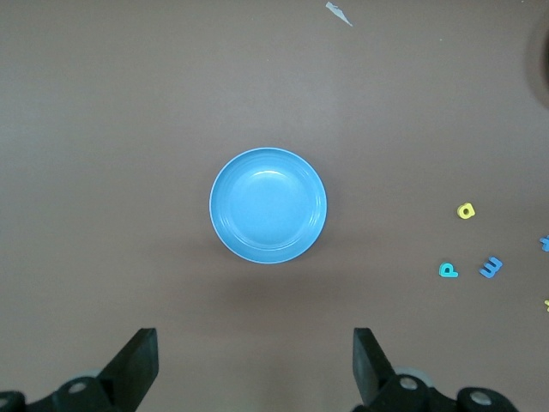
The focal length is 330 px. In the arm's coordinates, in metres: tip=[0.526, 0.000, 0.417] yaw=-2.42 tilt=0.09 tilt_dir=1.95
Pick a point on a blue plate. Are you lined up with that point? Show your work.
Blue plate: at (268, 197)
Going straight down, the gripper lands at: (278, 204)
Offset right in the picture ≈ -0.018 m
Offset up in the picture ≈ 0.012 m
Picture right, in the arm's axes = (cos(yaw), sin(yaw)) = (cos(-2.42), sin(-2.42)) = (-0.751, -0.661)
Picture up, in the arm's axes = (-sin(yaw), cos(yaw)) = (0.661, -0.751)
Move = offset right · picture right + offset up · picture up = -0.018 · (-0.751, -0.661) + 0.012 · (0.661, -0.751) = (0.021, 0.003) m
New position = tip + move = (0.526, 0.000) + (0.021, 0.003) = (0.547, 0.003) m
Length of the move = √(0.021² + 0.003²) = 0.021 m
Lined up (within 0.02 m)? 0.021 ≥ 0.02, so no
